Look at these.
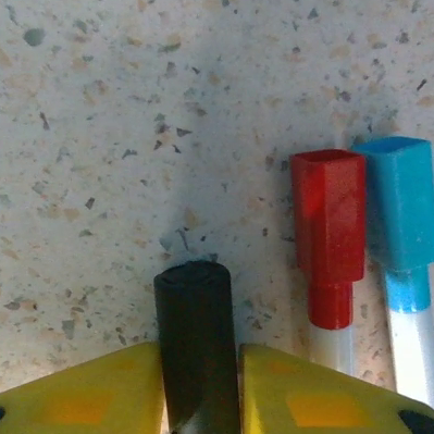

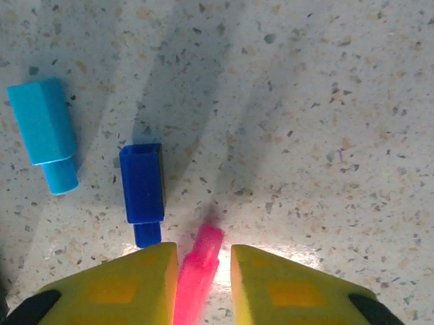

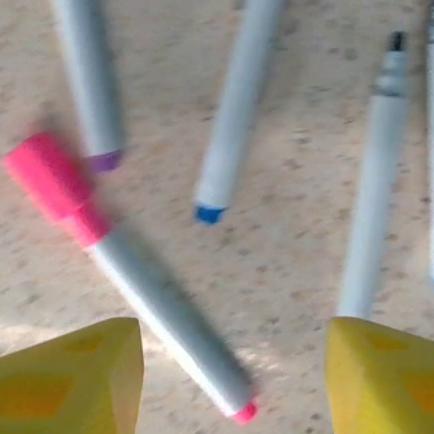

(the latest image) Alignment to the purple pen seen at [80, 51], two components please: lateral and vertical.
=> 4.3 cm to the left, then 3.2 cm up.
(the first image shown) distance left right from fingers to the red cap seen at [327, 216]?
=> 2.3 cm to the right.
